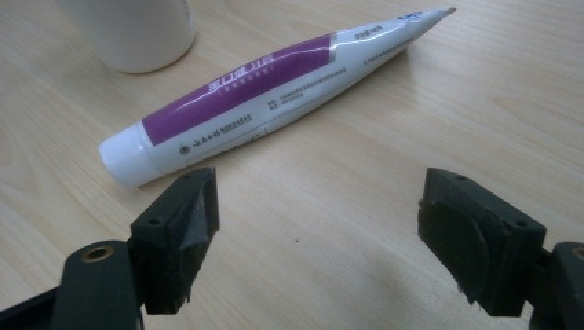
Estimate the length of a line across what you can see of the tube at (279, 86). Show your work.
True size ≈ 3.7 cm
Edge pixels: (264, 56), (296, 119)
Apparent size = √((296 - 264)² + (119 - 56)²) = 71 px
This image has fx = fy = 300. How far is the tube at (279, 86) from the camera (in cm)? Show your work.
Distance from the camera = focal length × true size / apparent size = 300 × 3.7 / 71 = 15.6 cm
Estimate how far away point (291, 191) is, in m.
0.150
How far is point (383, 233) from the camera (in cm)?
13.6
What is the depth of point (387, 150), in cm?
15.8
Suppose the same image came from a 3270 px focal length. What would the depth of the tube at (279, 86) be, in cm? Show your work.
Distance from the camera = focal length × true size / apparent size = 3270 × 3.7 / 71 = 170.4 cm
